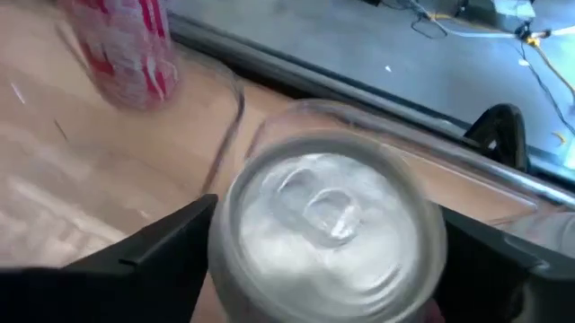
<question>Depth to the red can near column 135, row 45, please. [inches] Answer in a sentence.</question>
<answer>It's roughly 8.0 inches from the lens.</answer>
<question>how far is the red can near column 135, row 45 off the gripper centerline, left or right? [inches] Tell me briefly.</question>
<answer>Maybe 4.7 inches left.</answer>
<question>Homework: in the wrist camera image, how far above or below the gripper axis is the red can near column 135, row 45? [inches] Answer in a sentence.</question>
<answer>It's 2.4 inches up.</answer>
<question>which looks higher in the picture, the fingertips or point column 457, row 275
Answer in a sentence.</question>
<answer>The fingertips are higher in the picture.</answer>
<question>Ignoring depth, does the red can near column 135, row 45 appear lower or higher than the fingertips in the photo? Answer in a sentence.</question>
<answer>In the photo, the red can near column 135, row 45 appears higher than the fingertips.</answer>
